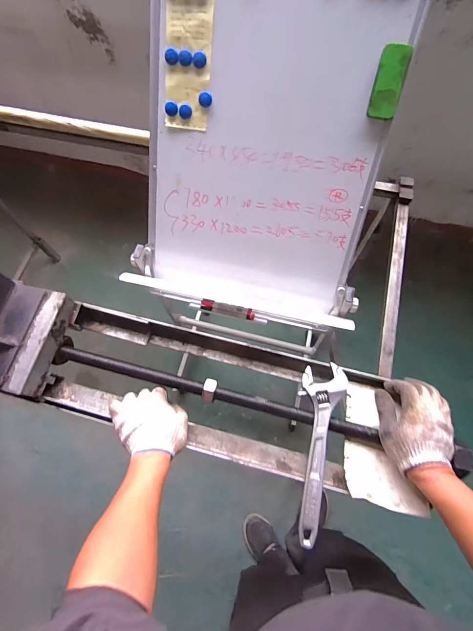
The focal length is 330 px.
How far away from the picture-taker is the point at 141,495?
44.7 cm

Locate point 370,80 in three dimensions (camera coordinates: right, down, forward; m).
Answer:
(0.245, -0.429, 0.602)

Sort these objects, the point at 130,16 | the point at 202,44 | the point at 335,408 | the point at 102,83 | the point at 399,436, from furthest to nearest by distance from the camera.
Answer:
the point at 102,83 → the point at 130,16 → the point at 202,44 → the point at 335,408 → the point at 399,436

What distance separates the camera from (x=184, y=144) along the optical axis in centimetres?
72.6

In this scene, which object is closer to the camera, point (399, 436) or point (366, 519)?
point (399, 436)

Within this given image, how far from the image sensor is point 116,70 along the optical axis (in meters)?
1.323

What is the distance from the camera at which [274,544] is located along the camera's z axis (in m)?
1.188

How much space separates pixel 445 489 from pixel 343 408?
7.35 inches

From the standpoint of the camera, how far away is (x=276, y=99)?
658 millimetres

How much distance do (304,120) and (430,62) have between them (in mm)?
761

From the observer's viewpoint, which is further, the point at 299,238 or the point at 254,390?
the point at 254,390

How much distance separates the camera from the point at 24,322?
1.988 feet

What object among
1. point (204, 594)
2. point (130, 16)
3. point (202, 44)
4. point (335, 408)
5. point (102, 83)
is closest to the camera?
point (335, 408)

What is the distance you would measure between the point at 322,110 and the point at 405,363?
137.2cm

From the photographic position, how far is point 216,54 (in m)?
0.643

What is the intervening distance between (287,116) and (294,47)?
11.1 centimetres

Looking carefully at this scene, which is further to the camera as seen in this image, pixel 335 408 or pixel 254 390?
pixel 254 390

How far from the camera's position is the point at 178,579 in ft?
4.198

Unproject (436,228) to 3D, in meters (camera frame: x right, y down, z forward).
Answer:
(0.966, -0.419, 1.589)

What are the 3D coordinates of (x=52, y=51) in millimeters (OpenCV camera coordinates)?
(-755, -1082, 1348)

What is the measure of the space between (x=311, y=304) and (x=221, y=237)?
27.3 centimetres

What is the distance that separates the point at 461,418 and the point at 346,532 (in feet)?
2.581

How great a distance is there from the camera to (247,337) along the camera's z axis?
1244 mm
